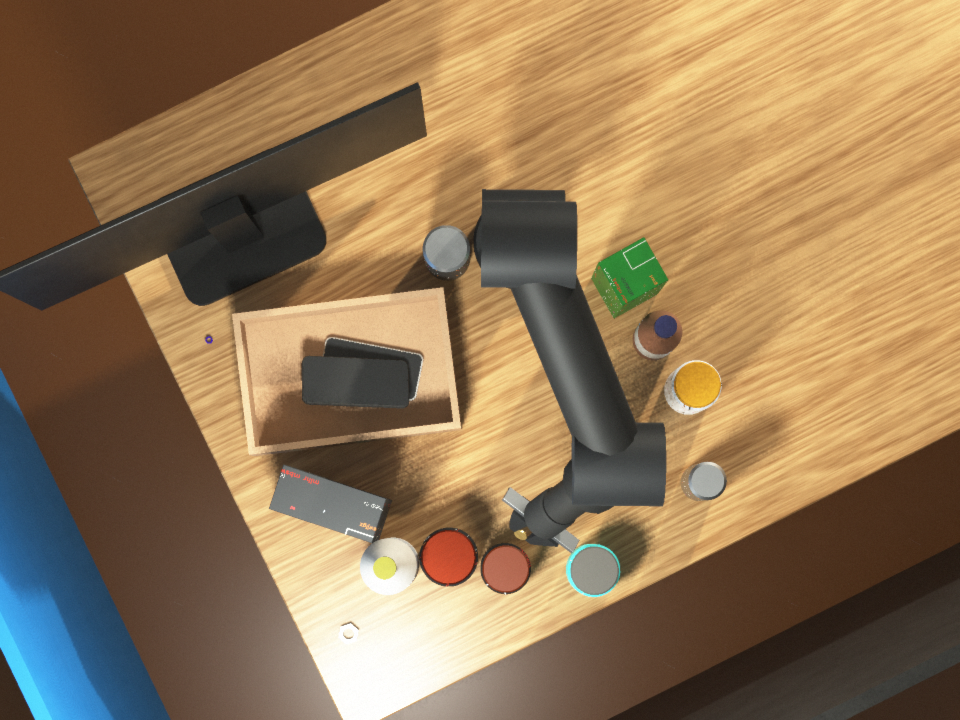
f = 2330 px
How far would I have to move to get from the bottle at (389, 565) to the can at (446, 252) in a straight line? Answer in m. Leave out the unit.
Answer:
0.47
How far would I have to move to get from the monitor at (233, 208) to the box at (330, 504) in a straight line? Answer in m. Leave out the unit.
Answer:
0.42
How far would I have to move to get from the surface at (43, 181) to the surface at (797, 334) in a straight line? Answer in m. Leave out the unit.
Answer:
1.42
How far would I have to move to get from the surface at (73, 657) to the surface at (721, 708) in a straight line? Answer in m. Leave out the unit.
Answer:
0.95
How far would I have to move to get from the surface at (26, 666) to the surface at (204, 490) in a straight line? Answer in m. Leave out the unit.
Answer:
0.94
Estimate how far from the lens the monitor at (233, 208) is. Answer in m. Leave out the unit.
Answer:
3.08
Which one is more distant from the lens: the surface at (26, 666) or the surface at (204, 490)?
Answer:
surface at (204, 490)
